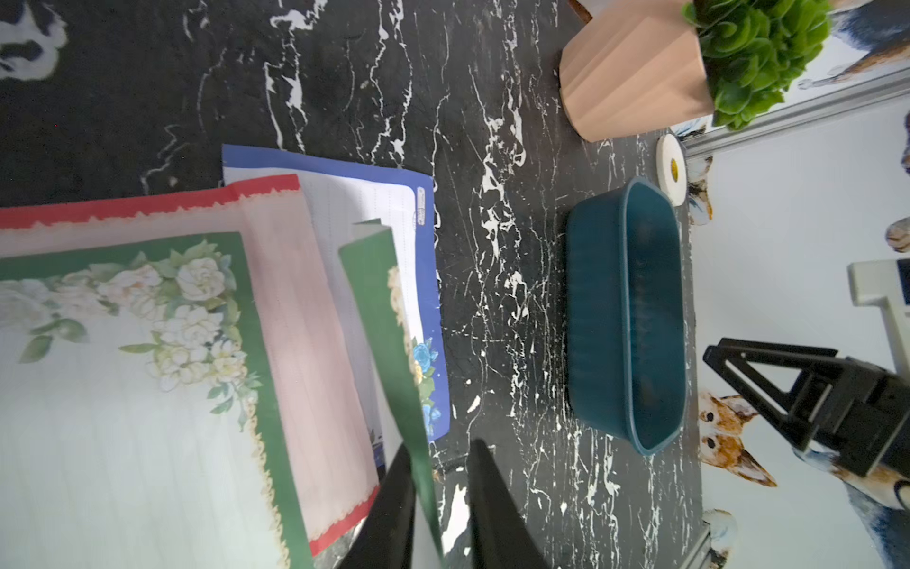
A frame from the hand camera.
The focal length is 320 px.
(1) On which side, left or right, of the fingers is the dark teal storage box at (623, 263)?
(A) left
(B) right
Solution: B
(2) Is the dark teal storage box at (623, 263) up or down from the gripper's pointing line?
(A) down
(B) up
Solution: A
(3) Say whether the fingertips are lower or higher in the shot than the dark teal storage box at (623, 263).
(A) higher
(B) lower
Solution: B
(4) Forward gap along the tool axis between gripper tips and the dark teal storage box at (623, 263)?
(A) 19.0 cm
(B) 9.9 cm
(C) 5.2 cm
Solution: A
